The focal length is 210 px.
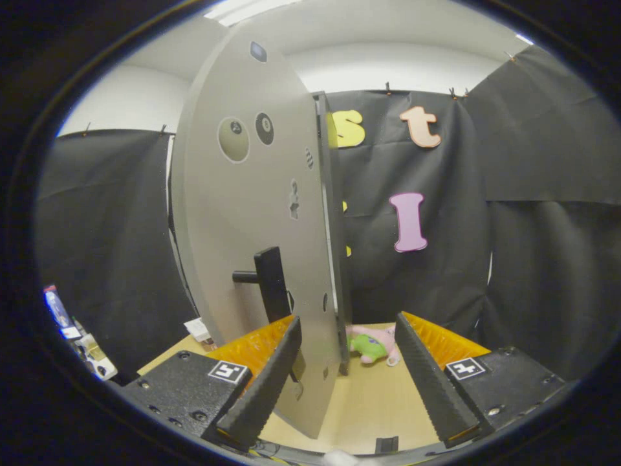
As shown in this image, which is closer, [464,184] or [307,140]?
[307,140]

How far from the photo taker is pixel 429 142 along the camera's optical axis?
0.859 m

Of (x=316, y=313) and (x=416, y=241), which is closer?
(x=316, y=313)

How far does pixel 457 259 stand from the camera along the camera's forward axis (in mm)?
879

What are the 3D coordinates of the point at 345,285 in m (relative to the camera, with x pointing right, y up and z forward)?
(0.087, -0.157, 0.529)

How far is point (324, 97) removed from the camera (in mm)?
429

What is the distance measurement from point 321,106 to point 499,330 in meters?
1.301

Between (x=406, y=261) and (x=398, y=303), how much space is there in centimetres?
26.9

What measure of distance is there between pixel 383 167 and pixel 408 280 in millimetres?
659

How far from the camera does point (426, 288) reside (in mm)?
941

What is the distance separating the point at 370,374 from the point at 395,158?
3.451 feet

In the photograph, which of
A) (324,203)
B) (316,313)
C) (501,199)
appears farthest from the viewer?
(501,199)

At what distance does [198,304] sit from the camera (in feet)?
0.460

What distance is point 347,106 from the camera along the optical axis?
949 mm

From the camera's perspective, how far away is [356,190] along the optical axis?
0.983 m

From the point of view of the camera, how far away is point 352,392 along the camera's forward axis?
44.9cm

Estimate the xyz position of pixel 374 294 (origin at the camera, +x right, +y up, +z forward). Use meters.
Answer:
(0.323, -0.363, 1.005)

